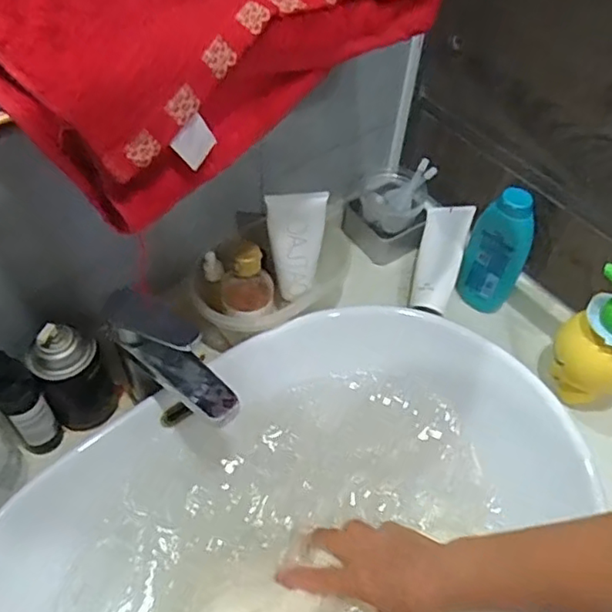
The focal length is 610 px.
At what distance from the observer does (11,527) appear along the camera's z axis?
52.4 cm

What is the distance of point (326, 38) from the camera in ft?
1.361

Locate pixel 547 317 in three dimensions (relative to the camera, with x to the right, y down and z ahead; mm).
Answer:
(280, 14, 707)

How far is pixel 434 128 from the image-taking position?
0.718 metres

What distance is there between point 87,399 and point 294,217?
0.900 ft

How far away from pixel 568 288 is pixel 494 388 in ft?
0.490

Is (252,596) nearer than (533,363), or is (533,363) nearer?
(252,596)

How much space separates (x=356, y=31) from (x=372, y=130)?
1.086 ft

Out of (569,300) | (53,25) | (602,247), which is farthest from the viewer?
(569,300)

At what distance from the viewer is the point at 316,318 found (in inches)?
25.76

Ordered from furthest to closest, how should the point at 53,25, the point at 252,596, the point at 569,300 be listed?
the point at 569,300 > the point at 252,596 > the point at 53,25

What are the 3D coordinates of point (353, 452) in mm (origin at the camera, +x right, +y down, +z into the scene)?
(49, 152, 634)

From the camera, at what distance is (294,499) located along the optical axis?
604mm

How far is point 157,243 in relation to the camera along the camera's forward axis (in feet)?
2.176

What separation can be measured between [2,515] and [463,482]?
433mm

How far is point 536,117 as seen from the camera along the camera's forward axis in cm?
59.4

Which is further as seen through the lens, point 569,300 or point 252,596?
point 569,300

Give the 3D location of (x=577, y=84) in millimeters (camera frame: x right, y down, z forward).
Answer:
(240, -195, 535)

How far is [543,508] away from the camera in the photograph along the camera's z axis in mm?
587

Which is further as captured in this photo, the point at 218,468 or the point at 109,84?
the point at 218,468

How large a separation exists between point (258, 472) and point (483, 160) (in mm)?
419

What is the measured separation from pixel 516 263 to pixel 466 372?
0.132 metres

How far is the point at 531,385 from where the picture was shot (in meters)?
0.624
